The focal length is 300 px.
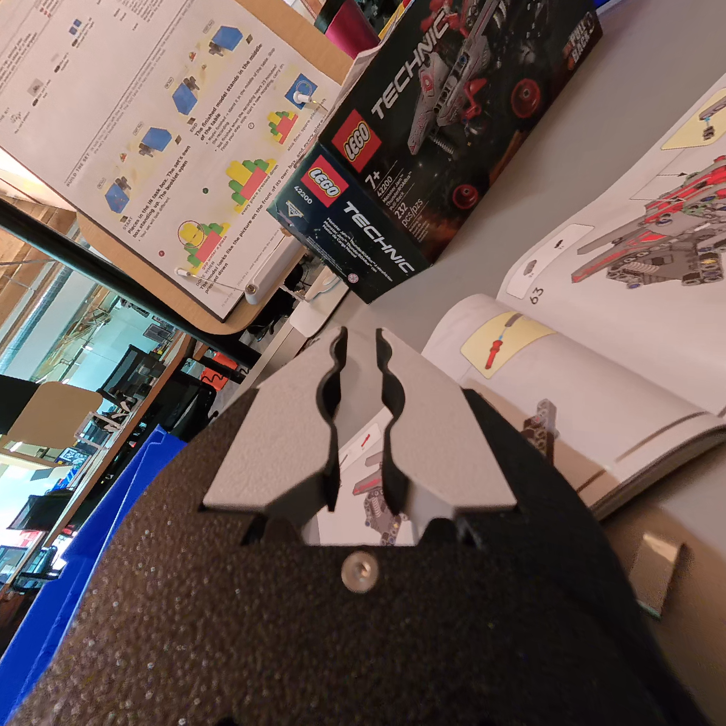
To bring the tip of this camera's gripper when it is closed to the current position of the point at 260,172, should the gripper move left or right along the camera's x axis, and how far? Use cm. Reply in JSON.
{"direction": "left", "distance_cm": 11.4}

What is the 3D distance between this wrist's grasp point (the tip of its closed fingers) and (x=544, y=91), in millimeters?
309

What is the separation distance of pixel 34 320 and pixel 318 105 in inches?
265.85

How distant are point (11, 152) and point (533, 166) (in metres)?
0.556

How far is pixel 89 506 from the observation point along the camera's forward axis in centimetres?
164.9

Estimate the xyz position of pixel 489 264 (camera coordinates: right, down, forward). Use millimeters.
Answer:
(96, -74, 230)

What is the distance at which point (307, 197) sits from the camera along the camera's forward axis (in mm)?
262

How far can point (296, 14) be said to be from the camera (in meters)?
0.329

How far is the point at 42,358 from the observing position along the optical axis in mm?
4780

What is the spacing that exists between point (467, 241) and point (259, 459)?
0.861ft

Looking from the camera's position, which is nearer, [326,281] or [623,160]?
[623,160]

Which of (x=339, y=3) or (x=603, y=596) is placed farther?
(x=339, y=3)

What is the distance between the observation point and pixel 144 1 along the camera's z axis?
1.091 feet

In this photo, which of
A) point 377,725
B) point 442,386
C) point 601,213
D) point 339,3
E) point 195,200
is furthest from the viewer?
point 339,3

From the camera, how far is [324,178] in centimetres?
24.4

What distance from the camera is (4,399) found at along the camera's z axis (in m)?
1.321

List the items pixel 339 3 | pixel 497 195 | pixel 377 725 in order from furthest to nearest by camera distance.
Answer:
pixel 339 3 → pixel 497 195 → pixel 377 725

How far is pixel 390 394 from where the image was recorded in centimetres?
10.9

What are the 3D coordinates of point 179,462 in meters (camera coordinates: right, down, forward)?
(-0.044, 0.024, 0.072)

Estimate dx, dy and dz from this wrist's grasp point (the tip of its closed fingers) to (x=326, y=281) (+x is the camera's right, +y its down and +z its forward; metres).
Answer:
(-0.059, -0.117, 0.337)

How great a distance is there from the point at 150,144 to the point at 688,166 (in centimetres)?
46.4

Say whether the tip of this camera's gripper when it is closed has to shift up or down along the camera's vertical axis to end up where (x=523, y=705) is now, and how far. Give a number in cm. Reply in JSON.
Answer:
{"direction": "down", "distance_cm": 5.7}

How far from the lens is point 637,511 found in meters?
0.105

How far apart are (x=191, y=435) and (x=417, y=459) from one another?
7.645 feet

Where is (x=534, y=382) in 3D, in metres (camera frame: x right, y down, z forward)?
(0.076, 0.009, 0.135)
